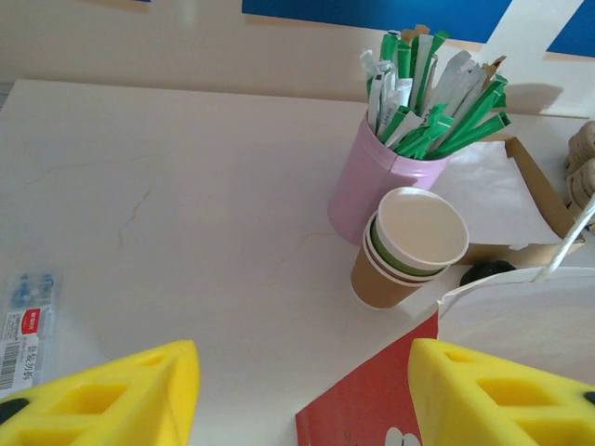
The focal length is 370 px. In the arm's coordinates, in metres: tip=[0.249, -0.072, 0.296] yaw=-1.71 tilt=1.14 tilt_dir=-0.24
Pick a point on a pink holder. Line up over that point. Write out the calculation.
Pink holder: pixel (375, 171)
Spot straight below the gripper: below the picture
Offset right in the picture ≈ 0.111 m
Offset up in the picture ≈ 0.249 m
Picture right, in the arm's axes = (cos(yaw), sin(yaw)) = (cos(-1.71), sin(-1.71)) = (-0.139, -0.990)
Picture up, in the arm's axes = (-sin(yaw), cos(yaw)) = (0.990, -0.139)
Move = offset right × picture right + offset up × picture up = 0.111 × (-0.139, -0.990) + 0.249 × (0.990, -0.139) = (0.231, -0.145) m
Goal = tip + move = (0.249, -0.072) + (0.231, -0.145) = (0.480, -0.217) m
Length of the move = √(0.231² + (-0.145)²) = 0.273 m
Lined up before moving (within 0.02 m)? 0.273 ≥ 0.02, so no
